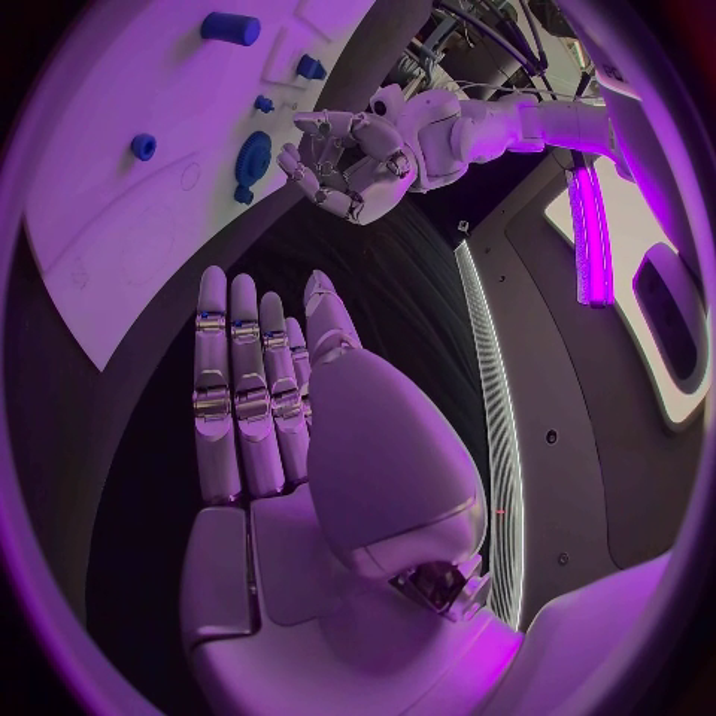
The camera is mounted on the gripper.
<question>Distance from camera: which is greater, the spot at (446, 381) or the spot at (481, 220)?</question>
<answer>The spot at (481, 220)</answer>
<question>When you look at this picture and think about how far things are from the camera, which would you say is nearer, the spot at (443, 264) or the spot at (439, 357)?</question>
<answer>The spot at (439, 357)</answer>
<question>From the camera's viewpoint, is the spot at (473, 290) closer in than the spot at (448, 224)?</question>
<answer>Yes</answer>
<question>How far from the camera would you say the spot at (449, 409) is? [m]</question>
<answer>1.13 meters</answer>
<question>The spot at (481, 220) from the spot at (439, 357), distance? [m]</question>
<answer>2.33 meters</answer>
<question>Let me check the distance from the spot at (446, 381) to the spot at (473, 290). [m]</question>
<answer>1.44 meters</answer>
